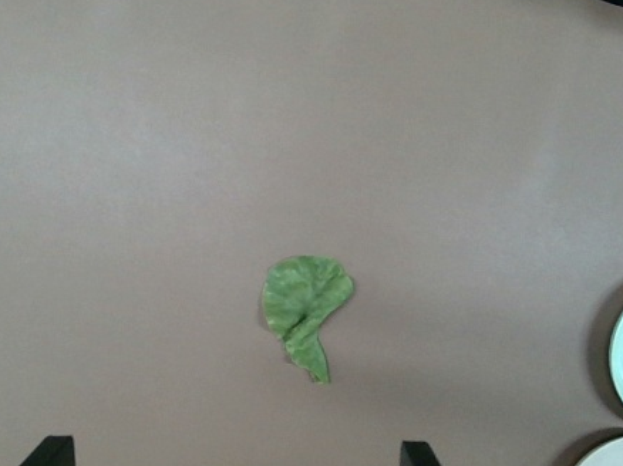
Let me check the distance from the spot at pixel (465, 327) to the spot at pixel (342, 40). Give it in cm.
36.3 cm.
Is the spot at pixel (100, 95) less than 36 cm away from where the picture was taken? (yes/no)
No.
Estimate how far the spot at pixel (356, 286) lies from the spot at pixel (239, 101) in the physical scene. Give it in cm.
25.0 cm.
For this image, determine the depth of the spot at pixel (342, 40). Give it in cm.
64.0 cm.
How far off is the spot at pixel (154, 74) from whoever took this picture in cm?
61.8 cm.
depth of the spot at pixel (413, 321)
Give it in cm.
65.3 cm.
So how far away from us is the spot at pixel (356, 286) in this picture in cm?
64.6 cm.
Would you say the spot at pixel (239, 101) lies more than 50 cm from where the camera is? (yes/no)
Yes.
